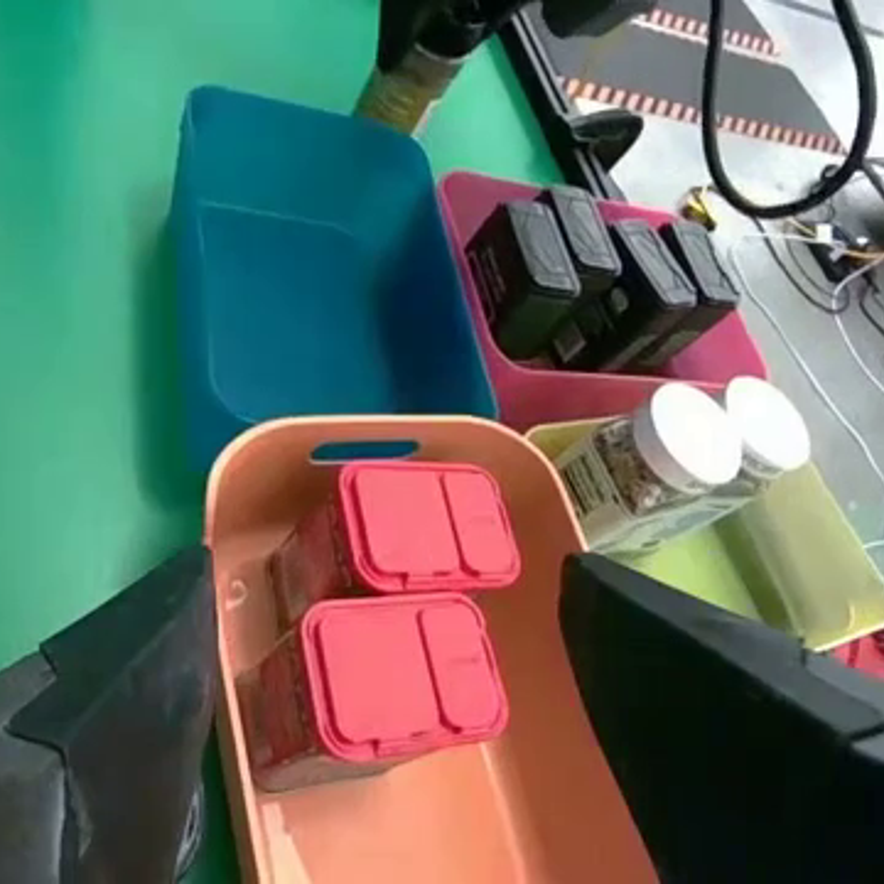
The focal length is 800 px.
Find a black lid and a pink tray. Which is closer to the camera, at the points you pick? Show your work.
Black lid: at (688, 236), depth ≈ 44.2 cm
Pink tray: at (541, 394), depth ≈ 37.1 cm
Depths: 37.1 < 44.2
Answer: pink tray
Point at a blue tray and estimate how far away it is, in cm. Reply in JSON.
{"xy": [322, 308], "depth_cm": 42.8}
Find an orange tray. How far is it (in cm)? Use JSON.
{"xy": [497, 811], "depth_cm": 32.3}
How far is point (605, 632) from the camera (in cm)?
9.2
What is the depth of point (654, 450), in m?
0.314
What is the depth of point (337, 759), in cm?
23.7
